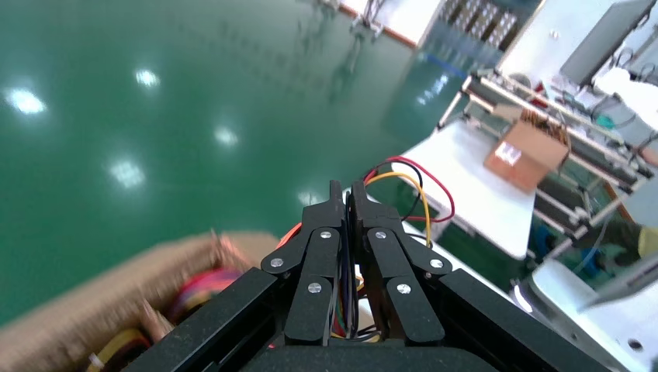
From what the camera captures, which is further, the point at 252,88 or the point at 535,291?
the point at 252,88

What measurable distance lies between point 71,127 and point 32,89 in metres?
0.40

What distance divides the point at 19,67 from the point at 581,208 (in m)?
3.48

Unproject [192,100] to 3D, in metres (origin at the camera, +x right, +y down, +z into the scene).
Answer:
(-0.984, -0.645, 2.419)

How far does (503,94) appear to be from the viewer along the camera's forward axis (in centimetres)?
200.4

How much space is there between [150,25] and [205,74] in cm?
94.2

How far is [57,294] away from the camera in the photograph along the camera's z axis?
3.759 ft

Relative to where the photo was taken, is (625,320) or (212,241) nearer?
(212,241)

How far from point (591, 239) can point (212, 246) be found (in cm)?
257.7

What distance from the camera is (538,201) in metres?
2.10

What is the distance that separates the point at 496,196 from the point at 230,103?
6.539 ft

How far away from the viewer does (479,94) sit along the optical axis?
2.11m

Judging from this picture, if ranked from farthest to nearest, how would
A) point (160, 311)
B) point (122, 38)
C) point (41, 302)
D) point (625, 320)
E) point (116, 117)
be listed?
point (122, 38), point (116, 117), point (625, 320), point (41, 302), point (160, 311)

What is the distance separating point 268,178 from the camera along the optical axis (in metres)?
2.08

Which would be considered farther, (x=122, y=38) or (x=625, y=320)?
(x=122, y=38)

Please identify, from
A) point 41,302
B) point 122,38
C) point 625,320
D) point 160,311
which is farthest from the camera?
point 122,38

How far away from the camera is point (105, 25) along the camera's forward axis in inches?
111.17

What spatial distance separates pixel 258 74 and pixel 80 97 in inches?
62.96

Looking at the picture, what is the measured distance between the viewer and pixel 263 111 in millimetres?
2696

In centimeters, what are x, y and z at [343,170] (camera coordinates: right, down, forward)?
(10.6, -14.2, 250.6)

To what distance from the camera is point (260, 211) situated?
1.84 m

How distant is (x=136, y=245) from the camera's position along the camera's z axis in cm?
139.9

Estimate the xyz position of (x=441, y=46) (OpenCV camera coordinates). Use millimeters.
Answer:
(2387, -3070, 7155)
